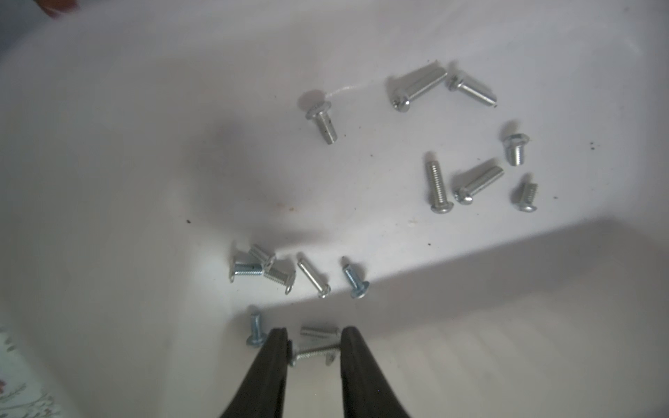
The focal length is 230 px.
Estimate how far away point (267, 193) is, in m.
0.105
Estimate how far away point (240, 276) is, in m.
0.117
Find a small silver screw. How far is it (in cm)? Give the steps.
Position in the image: (442, 206)
Endpoints: (437, 161), (443, 213)
Span in pixels = sqrt((443 - 437)^2 + (213 - 161)^2) = 52 px
Physical span: about 2.2 cm
Depth = focal length * physical span / span in pixels = 230 * 2.2 / 52 = 9.7 cm
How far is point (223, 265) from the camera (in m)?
0.114
